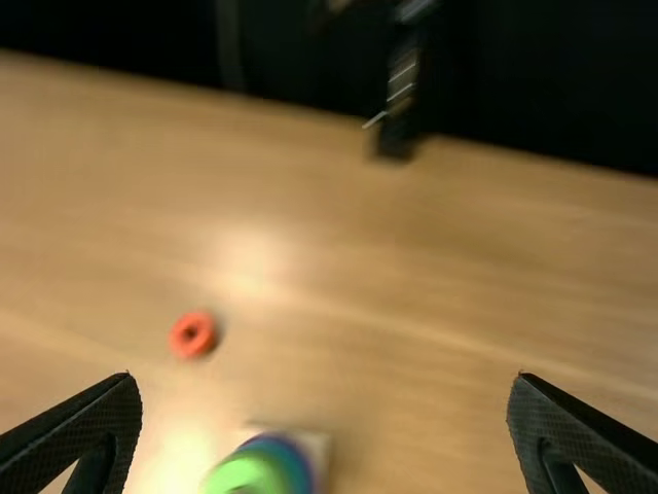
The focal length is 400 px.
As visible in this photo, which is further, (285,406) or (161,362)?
(161,362)

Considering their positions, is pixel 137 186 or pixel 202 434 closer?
pixel 202 434

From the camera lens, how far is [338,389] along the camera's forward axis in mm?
374

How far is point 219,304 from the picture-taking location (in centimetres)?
41.6

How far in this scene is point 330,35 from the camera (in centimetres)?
53.9

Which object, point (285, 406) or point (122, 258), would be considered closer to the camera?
point (285, 406)

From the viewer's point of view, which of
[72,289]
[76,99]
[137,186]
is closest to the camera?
[72,289]

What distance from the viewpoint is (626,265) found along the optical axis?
0.398 metres

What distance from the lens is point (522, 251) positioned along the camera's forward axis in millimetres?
412

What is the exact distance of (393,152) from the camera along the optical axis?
1.529 ft

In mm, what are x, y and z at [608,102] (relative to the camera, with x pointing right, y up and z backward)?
(373, 192, -515)

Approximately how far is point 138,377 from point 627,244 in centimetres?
51.4

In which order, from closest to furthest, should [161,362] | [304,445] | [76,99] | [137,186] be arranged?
[304,445], [161,362], [137,186], [76,99]

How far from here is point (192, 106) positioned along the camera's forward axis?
0.524 metres

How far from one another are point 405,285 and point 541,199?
0.182 meters

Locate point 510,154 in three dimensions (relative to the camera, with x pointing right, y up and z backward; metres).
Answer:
(0.217, 0.109, -0.458)

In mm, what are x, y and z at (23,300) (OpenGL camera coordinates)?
(-330, -56, -435)

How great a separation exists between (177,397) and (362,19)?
19.88 inches

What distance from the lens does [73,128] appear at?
1.725ft

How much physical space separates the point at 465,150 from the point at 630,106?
0.800ft

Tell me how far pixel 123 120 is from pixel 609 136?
2.160ft

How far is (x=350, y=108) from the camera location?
0.534 meters

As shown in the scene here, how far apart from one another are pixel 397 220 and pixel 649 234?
0.851 feet
